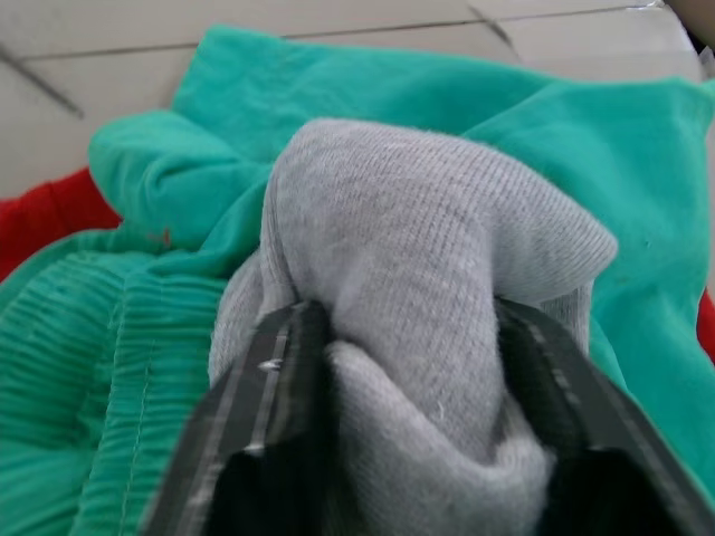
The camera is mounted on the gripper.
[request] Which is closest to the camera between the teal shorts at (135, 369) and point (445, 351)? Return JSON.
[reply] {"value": "point (445, 351)"}
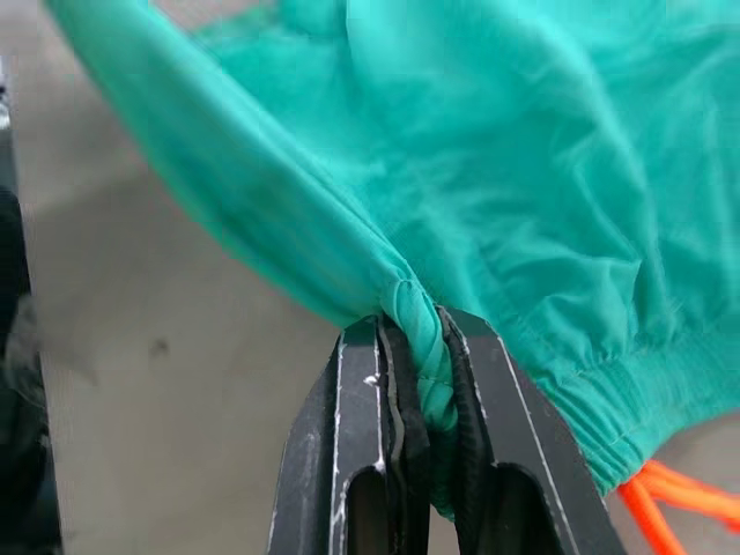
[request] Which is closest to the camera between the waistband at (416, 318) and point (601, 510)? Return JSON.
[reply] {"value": "point (601, 510)"}
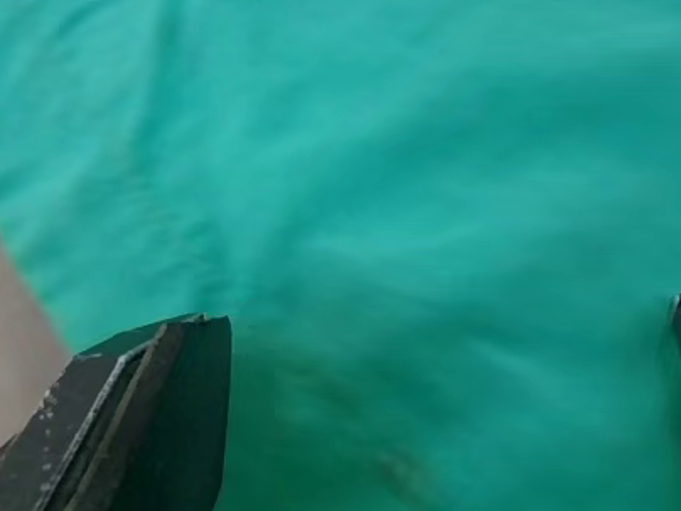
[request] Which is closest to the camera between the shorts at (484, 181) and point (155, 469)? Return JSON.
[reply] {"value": "point (155, 469)"}
